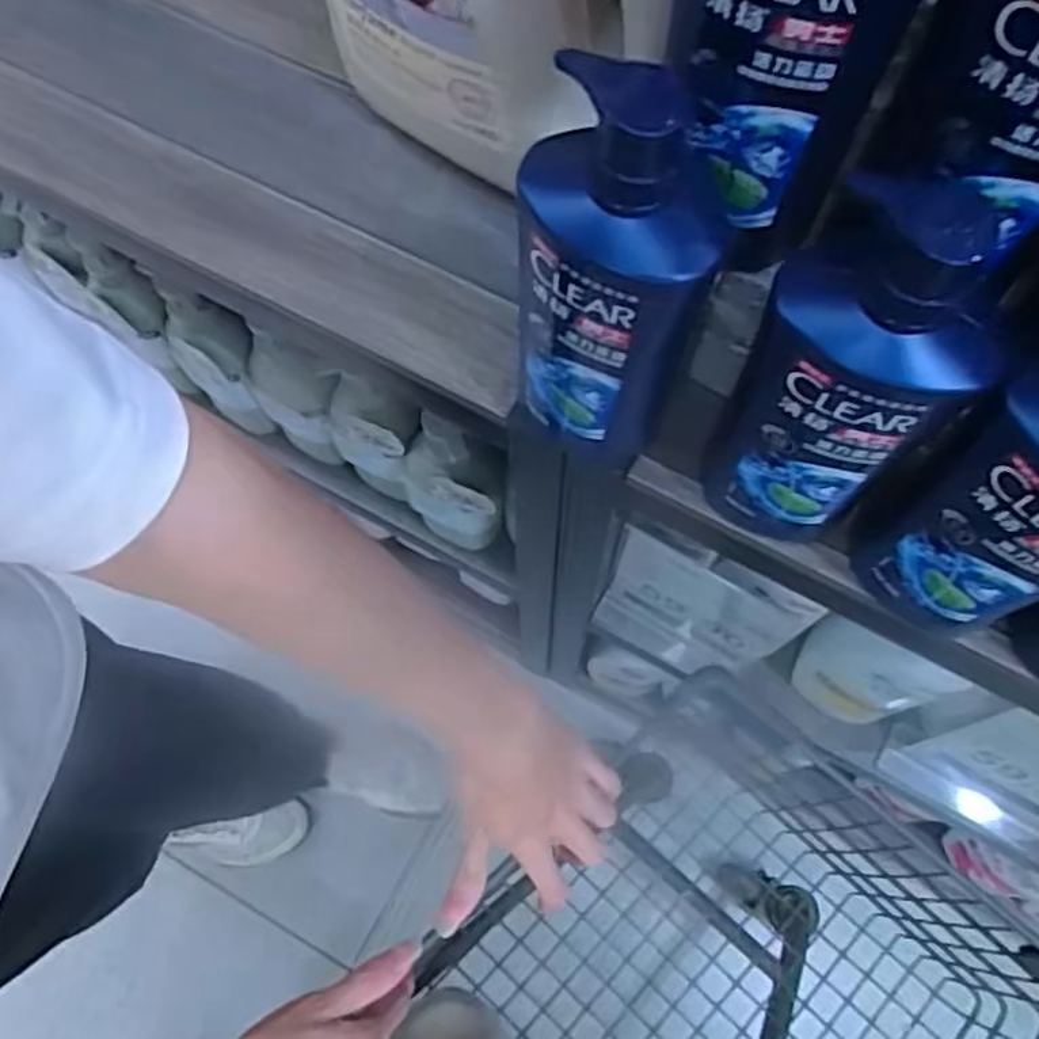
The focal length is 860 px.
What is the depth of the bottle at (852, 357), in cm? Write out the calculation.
Edge pixels: (938, 181), (803, 541)
Physical span ≈ 17.0 cm
Apparent span = sqrt((938 - 803)^2 + (541 - 181)^2) = 384 px
Depth = focal length * physical span / apparent span = 860 * 17.0 / 384 = 38.1 cm
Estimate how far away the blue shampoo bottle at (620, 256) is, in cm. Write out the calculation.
Edge pixels: (615, 59), (615, 466)
Physical span ≈ 18.8 cm
Apparent span = 466 - 59 = 407 px
Depth = focal length * physical span / apparent span = 860 * 18.8 / 407 = 39.7 cm
